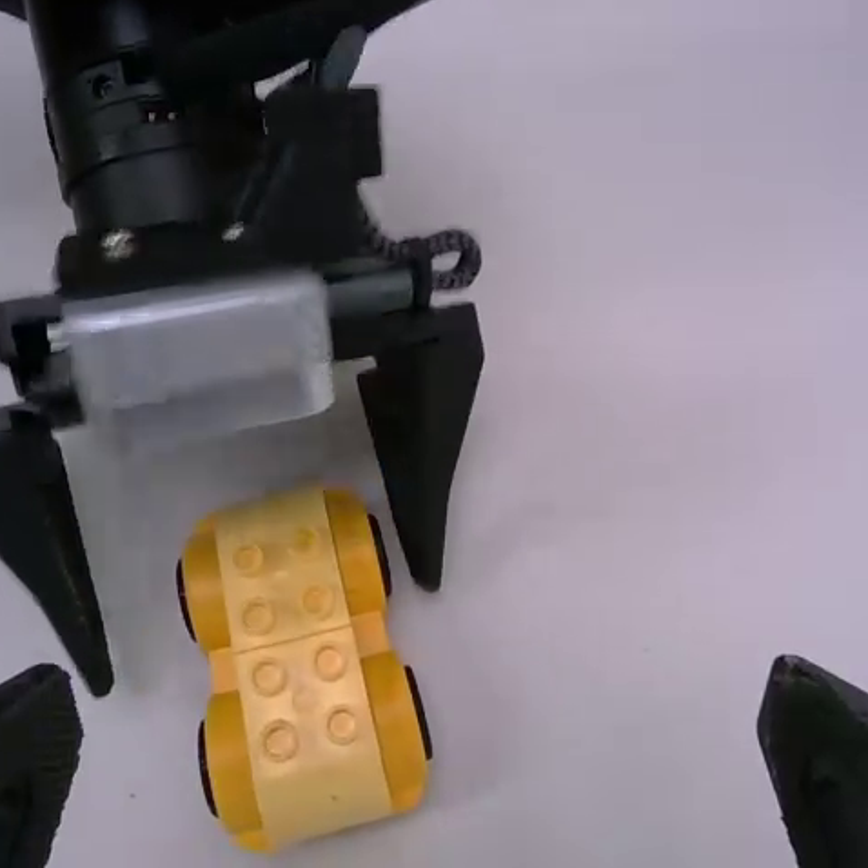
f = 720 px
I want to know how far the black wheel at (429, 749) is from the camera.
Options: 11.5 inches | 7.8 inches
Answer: 7.8 inches
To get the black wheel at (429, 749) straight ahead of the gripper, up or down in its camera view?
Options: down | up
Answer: down
